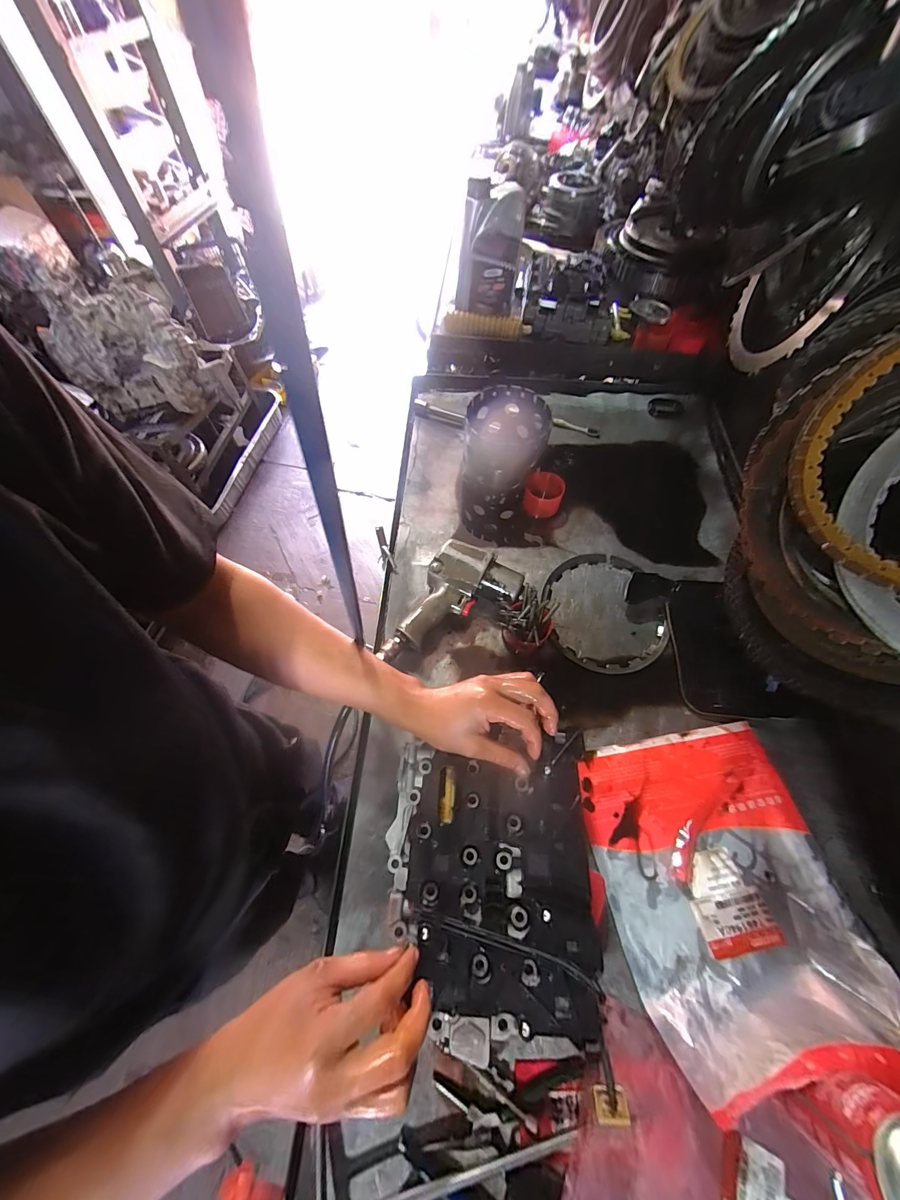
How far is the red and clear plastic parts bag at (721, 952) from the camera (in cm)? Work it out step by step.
Edges: (613, 746), (814, 1083)
Physical size across the line of sight ≈ 41.9 cm
Size in pixels = √((814 − 613)² + (1083 − 746)²) = 392 px
Focal length ≈ 400 px
Depth = focal length × physical size / size in pixels = 400 × 41.9 / 392 = 42.8 cm
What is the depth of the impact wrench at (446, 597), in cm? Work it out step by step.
Edges: (468, 544), (398, 667)
Physical size across the line of sight ≈ 19.9 cm
Size in pixels = √((468 − 398)² + (667 − 544)²) = 142 px
Depth = focal length × physical size / size in pixels = 400 × 19.9 / 142 = 56.1 cm
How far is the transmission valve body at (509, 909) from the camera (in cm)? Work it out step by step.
Edges: (562, 731), (593, 1051)
Physical size across the line of sight ≈ 29.5 cm
Size in pixels = √((593 − 562)² + (1051 − 731)²) = 321 px
Depth = focal length × physical size / size in pixels = 400 × 29.5 / 321 = 36.8 cm
